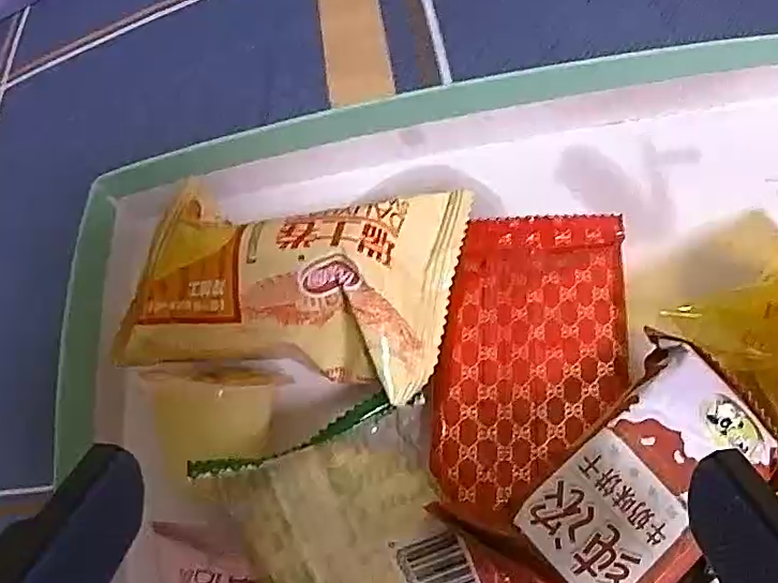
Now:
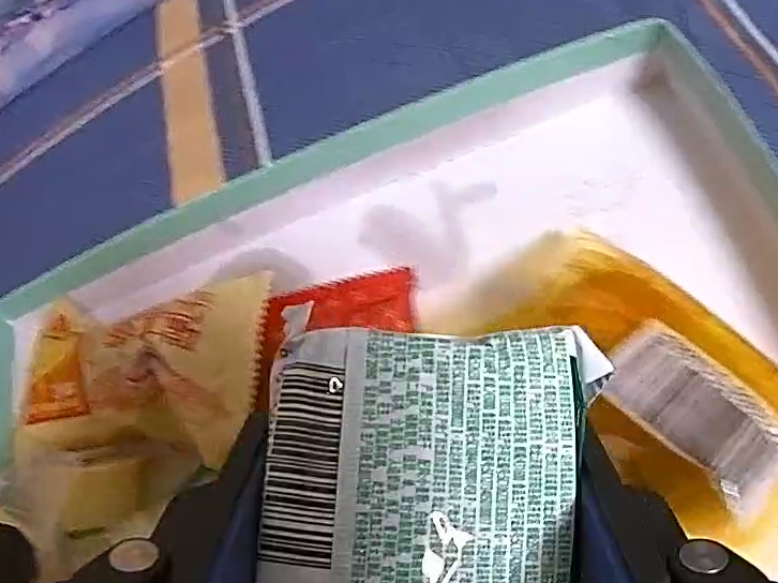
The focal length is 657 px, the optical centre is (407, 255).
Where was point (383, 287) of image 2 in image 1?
[589, 231]
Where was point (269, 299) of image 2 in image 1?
[468, 222]
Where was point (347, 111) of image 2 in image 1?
[541, 42]
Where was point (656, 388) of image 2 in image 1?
out of view
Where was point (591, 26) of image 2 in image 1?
out of view
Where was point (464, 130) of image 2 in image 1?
[682, 89]
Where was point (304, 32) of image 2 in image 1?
out of view
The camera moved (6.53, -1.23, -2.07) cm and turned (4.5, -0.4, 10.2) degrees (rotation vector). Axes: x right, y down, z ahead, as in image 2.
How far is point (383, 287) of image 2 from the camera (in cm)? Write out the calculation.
Match in image 1: (589, 231)
Lens distortion: small
With the camera's turn undone = (589, 231) rotated by (-4.5, 0.4, -10.2) degrees = (591, 250)
Parallax in x = 591 − 383 = 208 px
Pixels from centre = 591 − 407 = 184 px
Depth = (focal length × move right − pixels from centre × move ahead) ÷ parallax = (657 × 6.53 − 184 × (-2.07)) ÷ 208 = (4290.21 − (-380.88)) ÷ 208 = 4671.09 ÷ 208 = 22.5 cm
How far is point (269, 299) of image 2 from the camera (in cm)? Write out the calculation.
Match in image 1: (468, 222)
Lens distortion: small
With the camera's turn undone = (468, 222) rotated by (-4.5, 0.4, -10.2) degrees = (470, 263)
Parallax in x = 470 − 269 = 201 px
Pixels from centre = 470 − 407 = 63 px
Depth = (focal length × move right − pixels from centre × move ahead) ÷ parallax = (657 × 6.53 − 63 × (-2.07)) ÷ 201 = (4290.21 − (-130.41)) ÷ 201 = 4420.62 ÷ 201 = 22.0 cm
